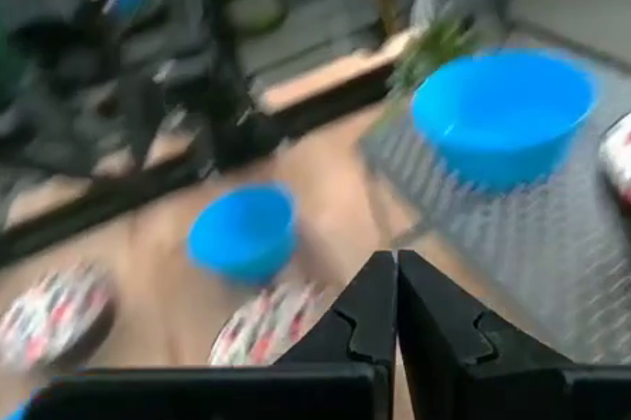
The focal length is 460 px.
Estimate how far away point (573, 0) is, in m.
2.75
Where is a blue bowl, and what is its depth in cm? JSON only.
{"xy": [502, 105], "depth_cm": 36.9}
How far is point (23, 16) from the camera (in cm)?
28.6
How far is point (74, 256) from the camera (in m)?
0.59
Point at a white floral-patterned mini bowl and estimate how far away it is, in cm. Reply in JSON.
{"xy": [53, 328], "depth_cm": 47.6}
